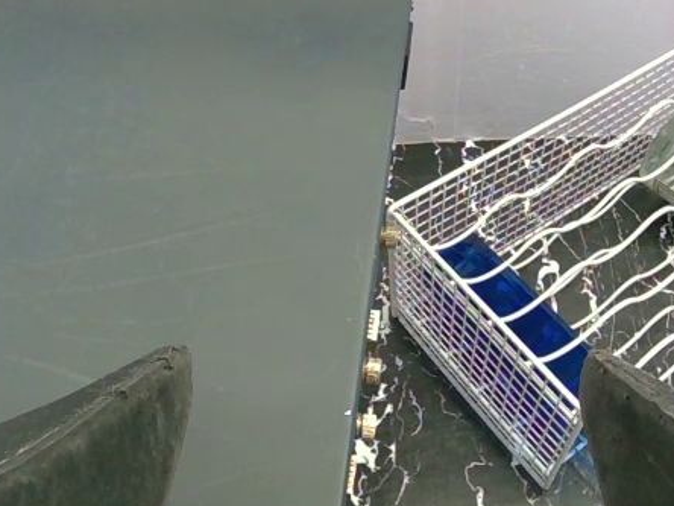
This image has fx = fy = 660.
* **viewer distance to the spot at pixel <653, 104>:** 59.3 centimeters
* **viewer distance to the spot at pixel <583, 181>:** 62.2 centimeters
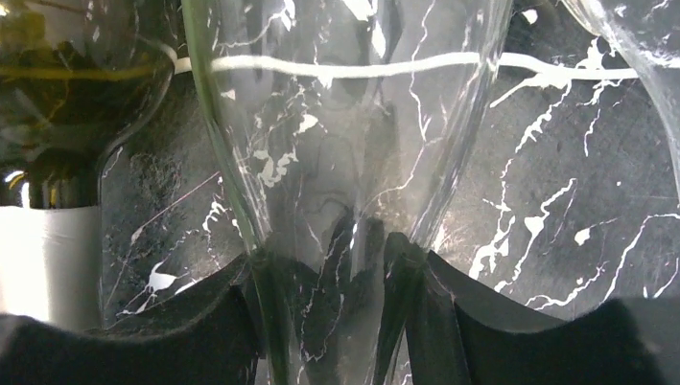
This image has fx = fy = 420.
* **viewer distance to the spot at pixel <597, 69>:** 16.4 centimeters
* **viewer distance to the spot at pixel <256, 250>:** 13.4 centimeters
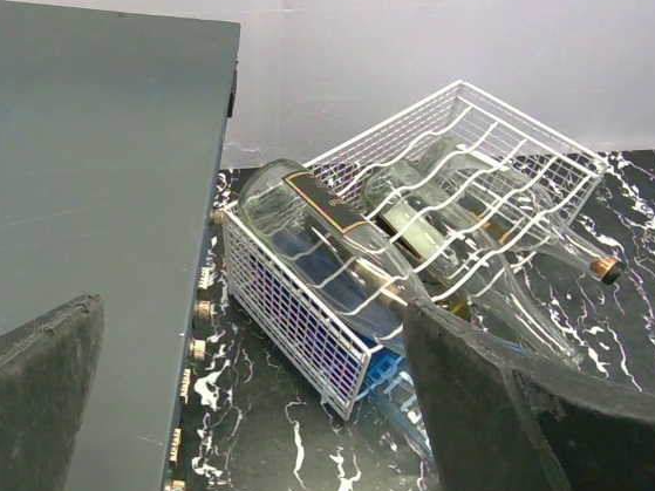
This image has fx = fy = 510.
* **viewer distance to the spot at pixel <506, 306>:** 62.5 centimeters
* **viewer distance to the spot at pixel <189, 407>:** 50.5 centimeters
